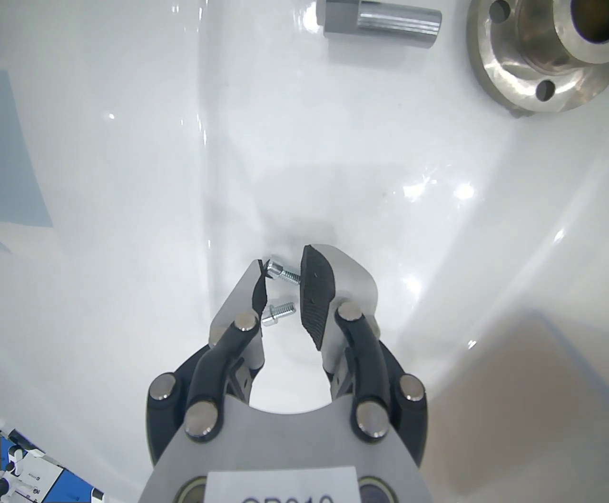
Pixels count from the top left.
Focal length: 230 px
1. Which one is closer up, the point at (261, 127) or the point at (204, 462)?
The point at (204, 462)
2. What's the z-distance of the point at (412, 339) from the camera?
146 mm
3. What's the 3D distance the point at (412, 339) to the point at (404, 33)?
151 mm
